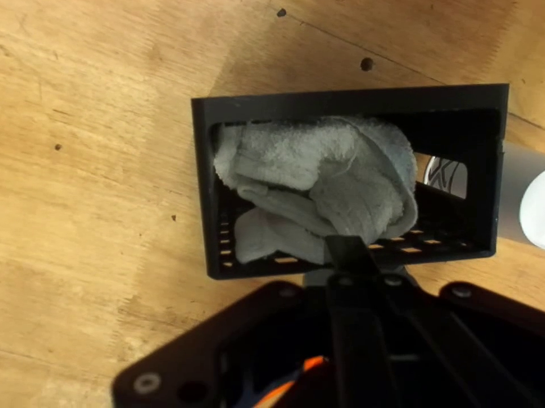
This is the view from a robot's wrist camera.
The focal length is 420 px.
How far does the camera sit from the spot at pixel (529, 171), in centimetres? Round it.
24 centimetres
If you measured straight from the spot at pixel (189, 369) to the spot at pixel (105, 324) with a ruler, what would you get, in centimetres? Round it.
26 centimetres
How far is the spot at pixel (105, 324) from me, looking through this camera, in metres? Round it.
0.32 metres
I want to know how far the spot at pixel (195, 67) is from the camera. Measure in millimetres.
287 millimetres
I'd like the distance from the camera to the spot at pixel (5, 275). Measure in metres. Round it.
0.30 metres
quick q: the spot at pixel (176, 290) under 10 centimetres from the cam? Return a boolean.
False
